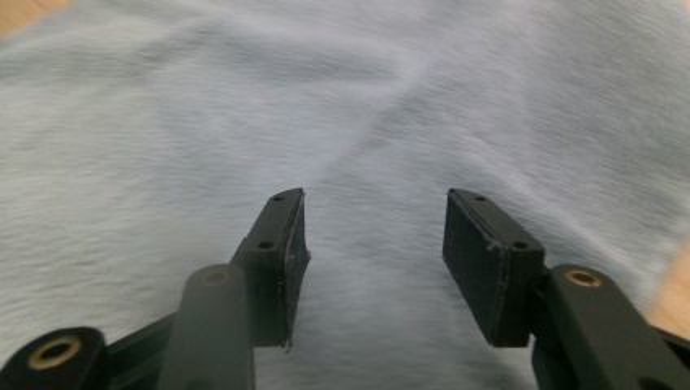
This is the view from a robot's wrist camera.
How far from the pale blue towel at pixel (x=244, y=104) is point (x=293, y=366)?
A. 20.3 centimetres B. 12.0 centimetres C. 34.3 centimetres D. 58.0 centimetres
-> B
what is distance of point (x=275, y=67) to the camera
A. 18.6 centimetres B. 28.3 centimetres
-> A
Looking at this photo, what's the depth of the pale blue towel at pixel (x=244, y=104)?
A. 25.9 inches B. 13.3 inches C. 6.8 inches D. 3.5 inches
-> C
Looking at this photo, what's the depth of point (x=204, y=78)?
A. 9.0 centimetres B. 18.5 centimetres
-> B
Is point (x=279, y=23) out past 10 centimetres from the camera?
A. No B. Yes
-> B
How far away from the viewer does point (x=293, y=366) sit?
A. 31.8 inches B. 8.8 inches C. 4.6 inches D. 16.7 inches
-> C
